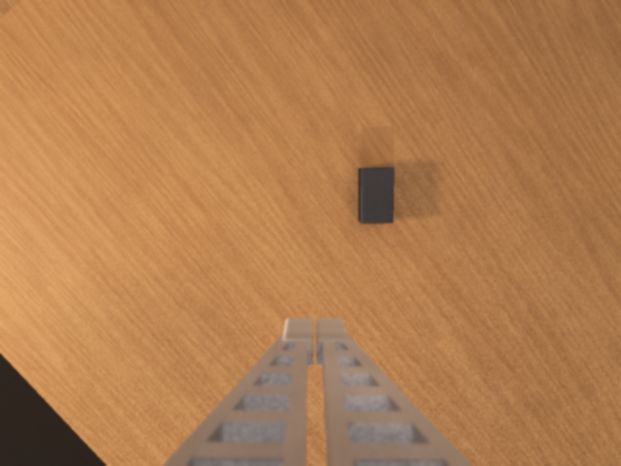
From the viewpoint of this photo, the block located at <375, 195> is 226 millimetres away.
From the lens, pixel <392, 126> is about 235 millimetres away.
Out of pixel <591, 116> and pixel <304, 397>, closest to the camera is pixel <304, 397>.
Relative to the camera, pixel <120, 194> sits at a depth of 243 millimetres.
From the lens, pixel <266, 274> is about 251 millimetres away.
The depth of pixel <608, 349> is 258 millimetres.
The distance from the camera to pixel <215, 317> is 256 millimetres.
